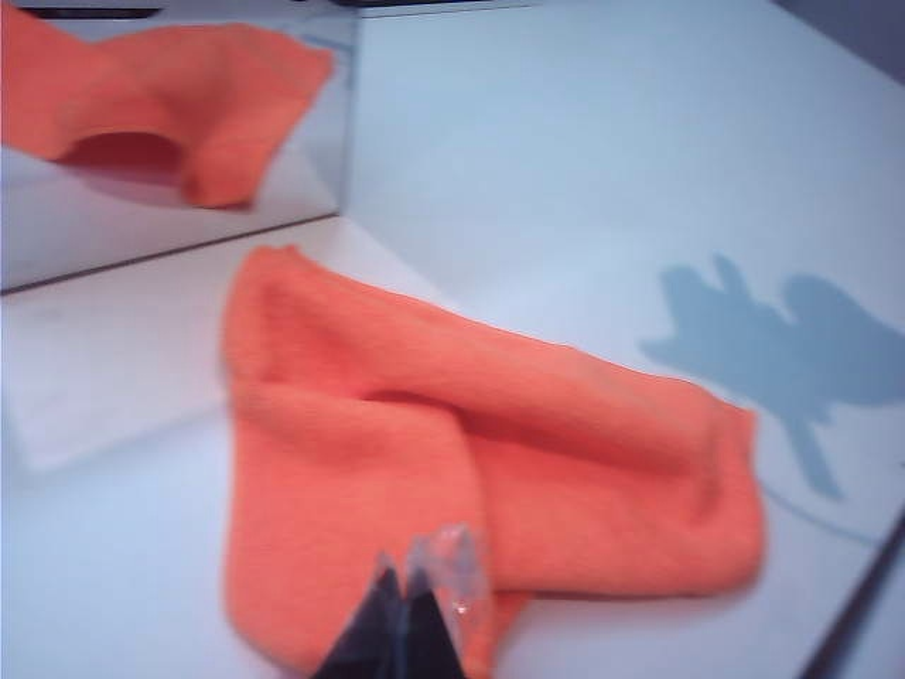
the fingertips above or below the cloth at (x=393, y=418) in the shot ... Below.
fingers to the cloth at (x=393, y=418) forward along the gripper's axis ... 0.165 m.
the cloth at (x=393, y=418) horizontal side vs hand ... Left.
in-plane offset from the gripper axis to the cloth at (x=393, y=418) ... 0.023 m to the left, 0.086 m down.
